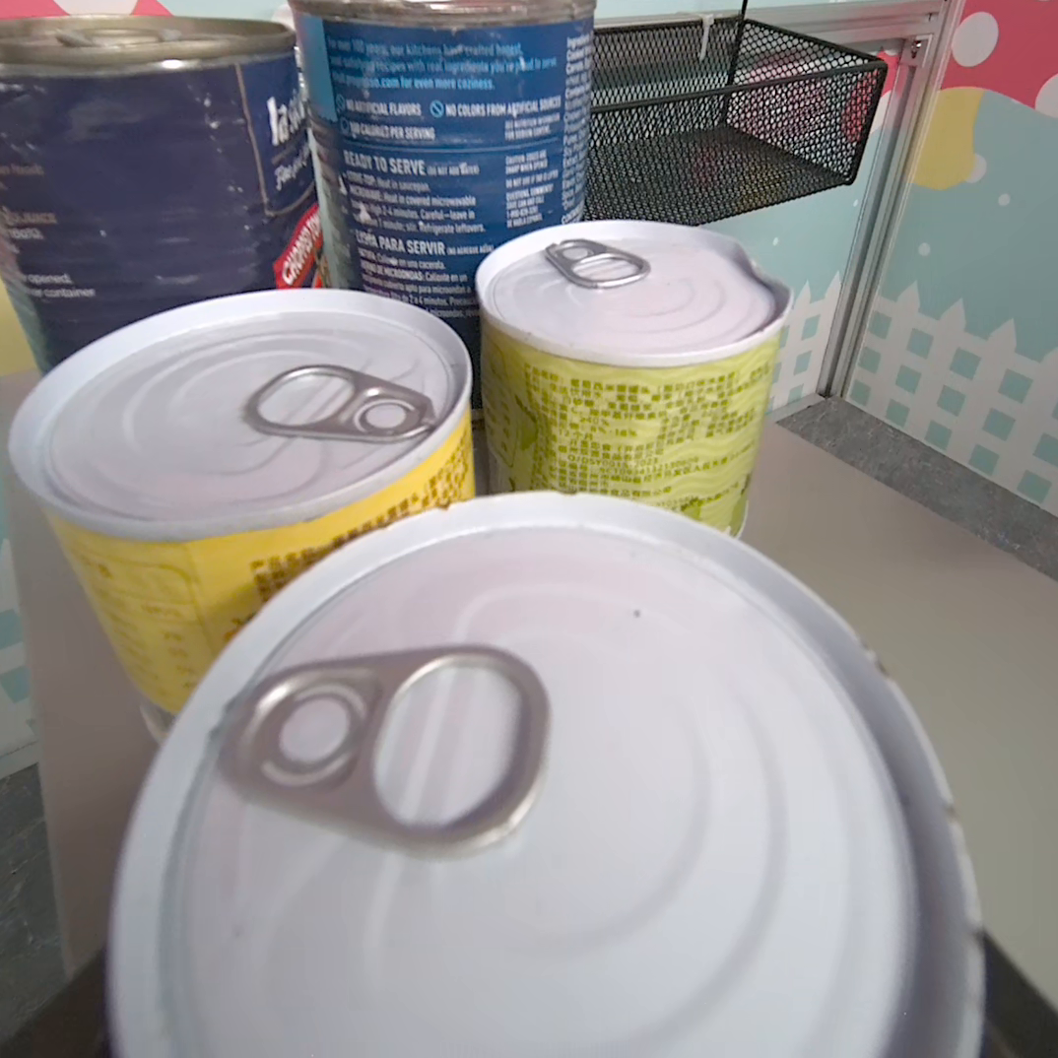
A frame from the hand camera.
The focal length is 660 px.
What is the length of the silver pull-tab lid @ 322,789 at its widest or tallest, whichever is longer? Somewhere around 0.031 meters.
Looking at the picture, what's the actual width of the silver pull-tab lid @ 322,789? Maybe 0.019 meters.
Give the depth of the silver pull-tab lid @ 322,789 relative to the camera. The depth is 0.061 meters.
